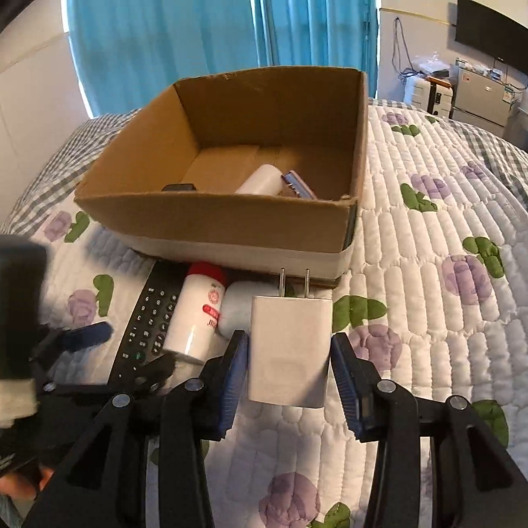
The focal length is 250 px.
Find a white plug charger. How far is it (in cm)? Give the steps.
Position in the image: (291, 348)
Edges: (250, 338), (330, 344)
Apparent span = sqrt((330 - 250)**2 + (344 - 338)**2) = 80 px
True span ~ 3.6 cm
Distance from the camera = focal length * true span / apparent span = 250 * 3.6 / 80 = 11.2 cm
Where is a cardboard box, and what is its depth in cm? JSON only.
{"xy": [226, 226], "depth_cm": 13.6}
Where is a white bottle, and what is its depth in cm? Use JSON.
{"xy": [262, 181], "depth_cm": 21.9}
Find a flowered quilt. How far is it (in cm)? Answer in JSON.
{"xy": [453, 325], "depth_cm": 14.7}
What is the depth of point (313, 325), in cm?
10.6
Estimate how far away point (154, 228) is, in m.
0.152
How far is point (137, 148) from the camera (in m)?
0.197
